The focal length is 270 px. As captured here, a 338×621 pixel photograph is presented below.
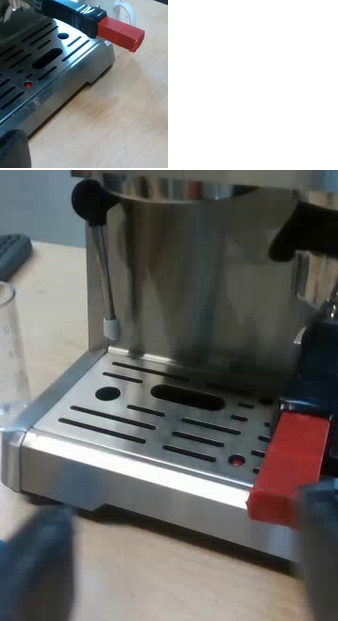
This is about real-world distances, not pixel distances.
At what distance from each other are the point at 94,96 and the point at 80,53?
7.0cm

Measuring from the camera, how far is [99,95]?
16.60 inches

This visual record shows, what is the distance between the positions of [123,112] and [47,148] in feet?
0.401

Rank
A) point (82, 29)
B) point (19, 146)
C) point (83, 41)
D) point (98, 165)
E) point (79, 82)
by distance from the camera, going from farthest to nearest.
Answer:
point (83, 41) > point (79, 82) > point (98, 165) > point (82, 29) > point (19, 146)

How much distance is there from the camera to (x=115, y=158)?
344 mm

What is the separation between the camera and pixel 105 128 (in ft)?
1.237

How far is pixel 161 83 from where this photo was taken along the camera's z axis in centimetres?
44.3

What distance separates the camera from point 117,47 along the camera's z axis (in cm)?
51.1

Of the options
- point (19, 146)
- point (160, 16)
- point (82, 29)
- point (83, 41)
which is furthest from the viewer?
point (160, 16)

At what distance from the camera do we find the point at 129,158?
0.343 metres

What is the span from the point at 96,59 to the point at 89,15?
5.41 inches

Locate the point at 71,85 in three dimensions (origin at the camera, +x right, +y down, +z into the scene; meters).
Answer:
(-0.017, 0.002, 0.379)

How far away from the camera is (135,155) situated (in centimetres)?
34.7

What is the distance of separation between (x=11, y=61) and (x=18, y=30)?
0.069m

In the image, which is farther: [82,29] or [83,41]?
[83,41]

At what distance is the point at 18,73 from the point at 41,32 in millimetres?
99

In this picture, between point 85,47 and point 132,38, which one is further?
point 85,47

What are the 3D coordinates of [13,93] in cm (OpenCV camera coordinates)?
(-8.8, 1.2, 34.5)

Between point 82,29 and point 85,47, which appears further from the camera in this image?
point 85,47

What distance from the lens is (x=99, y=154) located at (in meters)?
0.348

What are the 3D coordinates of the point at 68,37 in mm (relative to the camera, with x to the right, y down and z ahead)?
(-26, -76, 440)

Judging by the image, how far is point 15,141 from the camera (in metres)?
0.105

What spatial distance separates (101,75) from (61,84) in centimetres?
10.8
